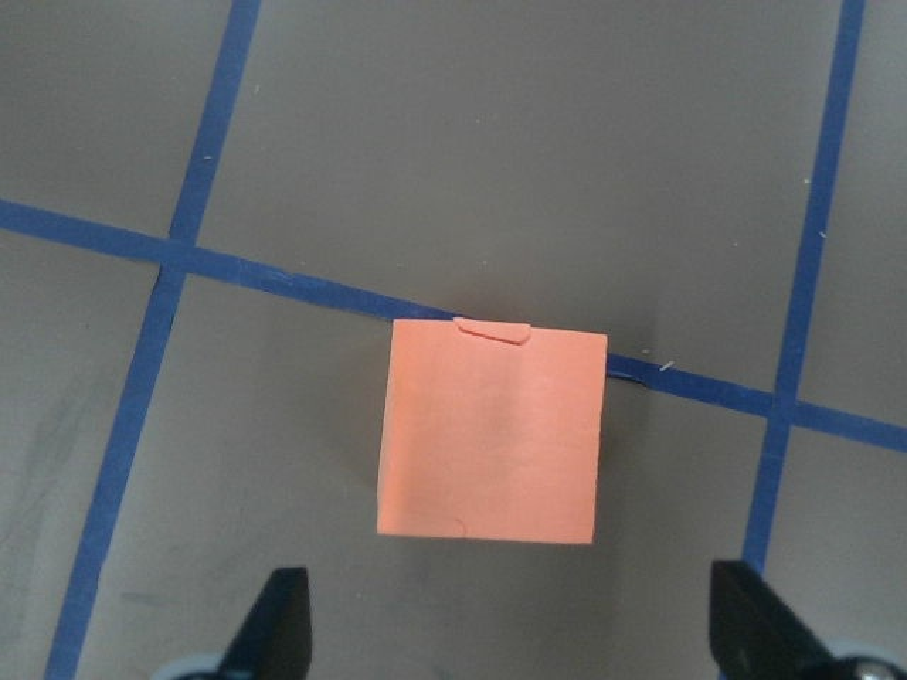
Please work out how wide the orange block is. Measure in centimeters. A rough figure will do. Tell me briefly.
Something like 6 cm.

please estimate depth for the orange block
Measure in centimeters. A rough figure will do. Tell me briefly.
Around 19 cm.

